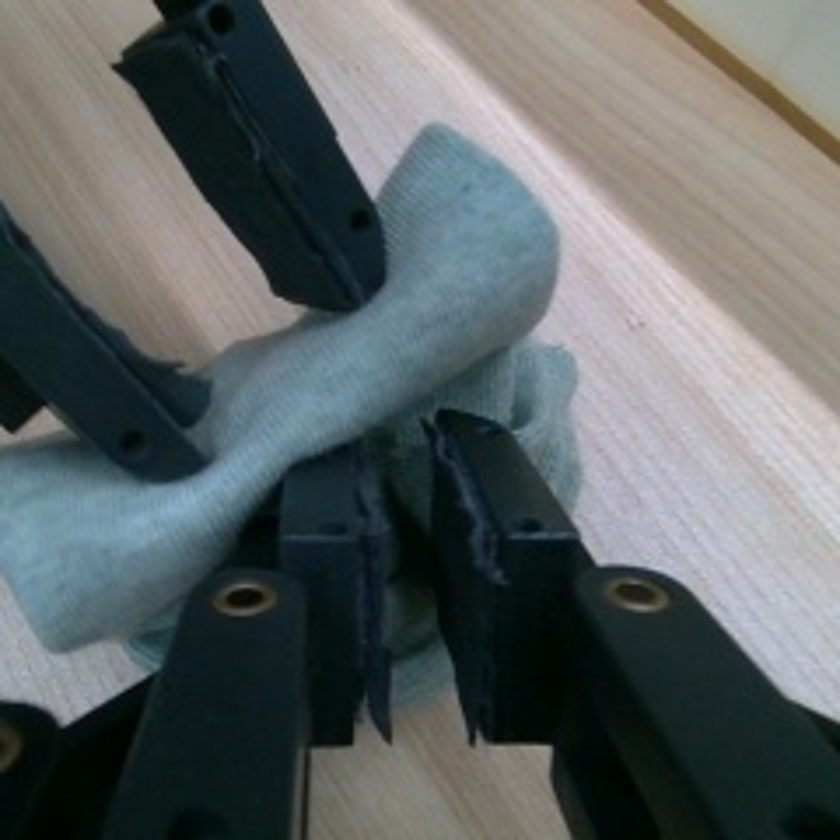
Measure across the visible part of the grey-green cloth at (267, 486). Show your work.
Actual span ≈ 6.7 cm
Edges: (50, 646), (555, 275)
Span in pixels = sqrt((555 - 50)^2 + (646 - 275)^2) = 627 px
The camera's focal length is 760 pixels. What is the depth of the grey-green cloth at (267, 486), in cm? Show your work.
Depth = focal length * actual span / span in pixels = 760 * 6.7 / 627 = 8.1 cm
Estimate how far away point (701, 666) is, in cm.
5.2
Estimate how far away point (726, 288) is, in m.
0.142
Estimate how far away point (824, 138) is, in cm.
15.1
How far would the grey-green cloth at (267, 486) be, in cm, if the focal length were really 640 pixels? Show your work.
Depth = focal length * actual span / span in pixels = 640 * 6.7 / 627 = 6.8 cm
